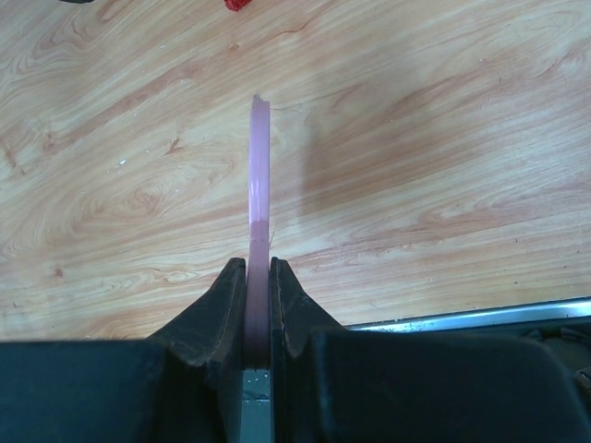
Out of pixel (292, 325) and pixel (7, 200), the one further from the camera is pixel (7, 200).
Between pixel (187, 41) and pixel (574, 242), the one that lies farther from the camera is pixel (187, 41).
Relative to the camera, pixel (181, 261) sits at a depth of 40.8 centimeters.
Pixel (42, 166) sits 47.0 centimeters from the camera.
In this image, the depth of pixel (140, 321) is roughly 44.8 centimeters.
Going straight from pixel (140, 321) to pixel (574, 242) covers 41.5 centimeters.
